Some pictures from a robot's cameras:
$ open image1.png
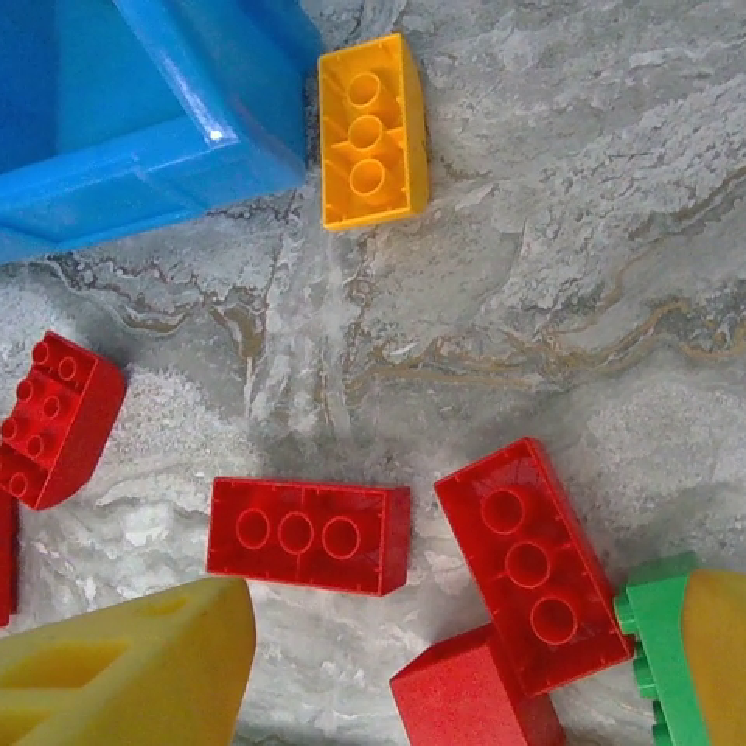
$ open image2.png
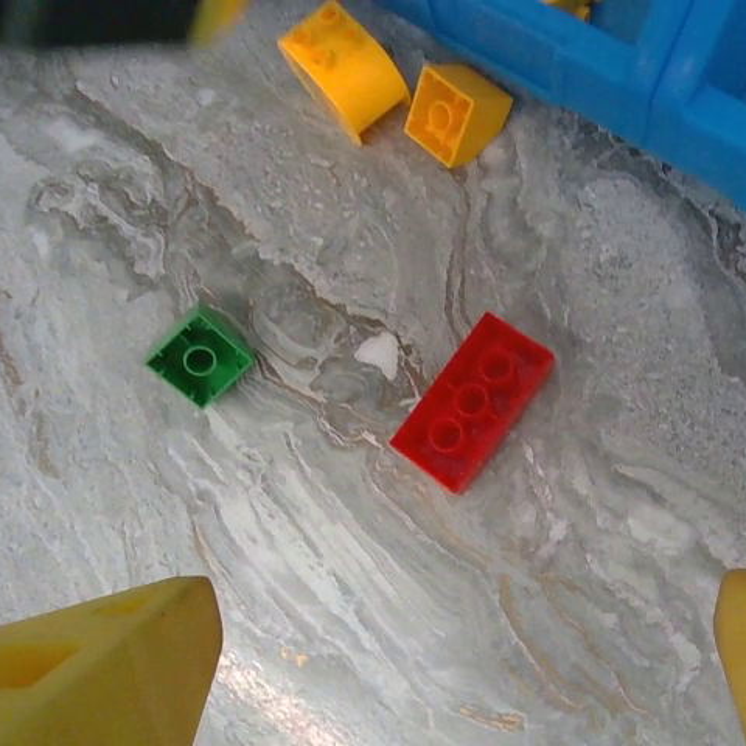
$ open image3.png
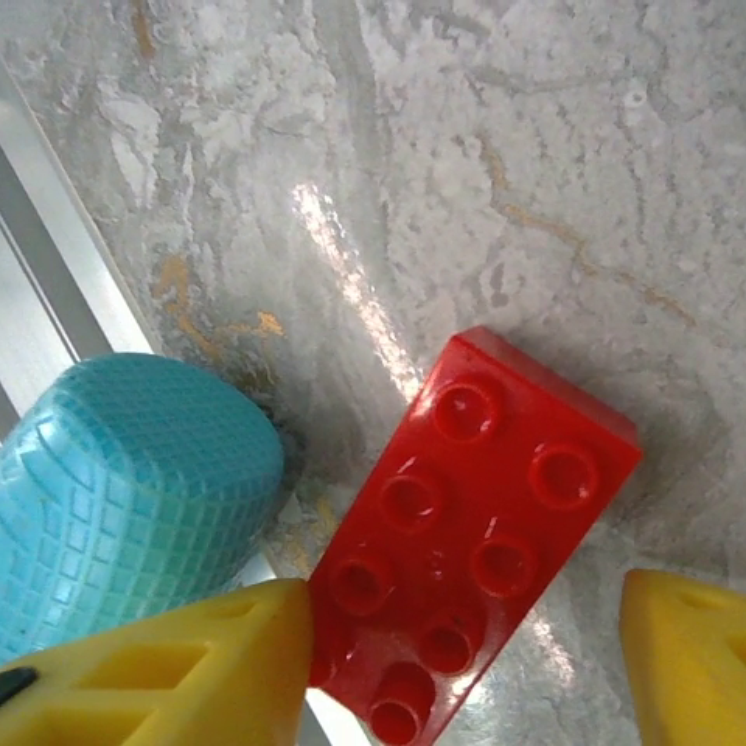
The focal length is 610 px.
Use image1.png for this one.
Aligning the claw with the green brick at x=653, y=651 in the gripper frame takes 5 centimetres right and 5 centimetres down.
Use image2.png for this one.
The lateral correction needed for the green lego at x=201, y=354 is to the left.
